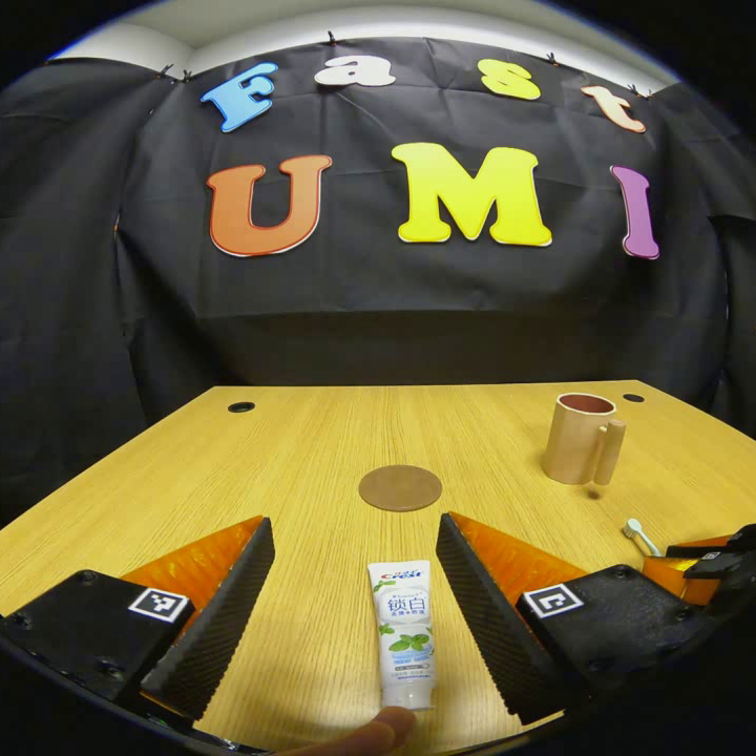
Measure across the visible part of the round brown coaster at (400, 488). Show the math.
Physical span ≈ 8.9 cm
Edge pixels: (358, 488), (442, 488)
Apparent span = 442 - 358 = 84 px
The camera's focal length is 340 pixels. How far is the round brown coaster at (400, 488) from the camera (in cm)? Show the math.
Distance = focal length × physical span / apparent span = 340 × 8.9 / 84 = 36.0 cm
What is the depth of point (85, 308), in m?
0.519
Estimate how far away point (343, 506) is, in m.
0.311
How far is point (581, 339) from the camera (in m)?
0.645
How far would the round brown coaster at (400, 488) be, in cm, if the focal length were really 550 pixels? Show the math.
Distance = focal length × physical span / apparent span = 550 × 8.9 / 84 = 58.3 cm
